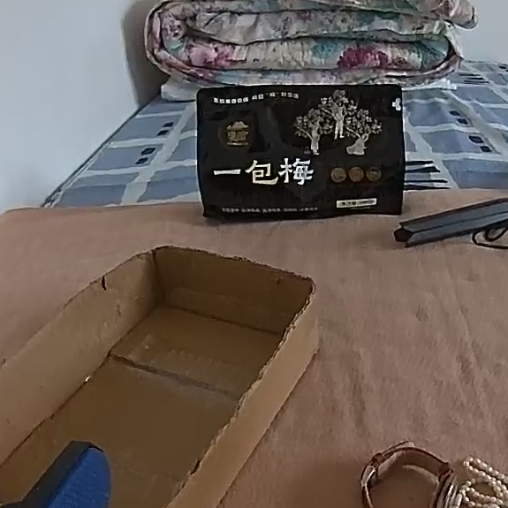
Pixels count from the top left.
**Question:** Compared with panning right, does panning the camera left carry less or more chance of the brown-strap watch blocking the middle of the view?
A: more
B: less
**Answer:** B

**Question:** To spot the brown-strap watch near the beginning of an edge-to-edge sweep of the photo, should the sweep begin at the left or right edge?
A: right
B: left
**Answer:** A

